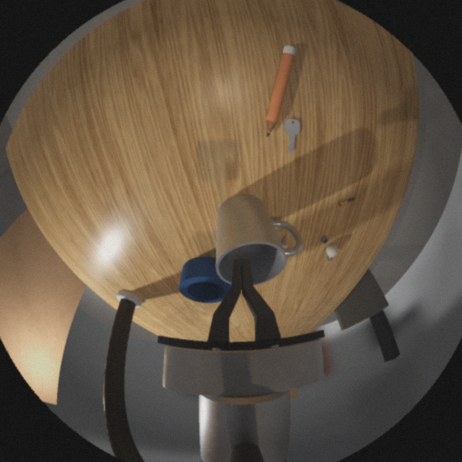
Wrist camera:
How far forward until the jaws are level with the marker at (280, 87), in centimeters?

Roughly 13.4 centimetres ahead of the tips.

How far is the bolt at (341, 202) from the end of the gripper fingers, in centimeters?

Distance is 22.3 centimetres.

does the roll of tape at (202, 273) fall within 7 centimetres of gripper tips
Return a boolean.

false

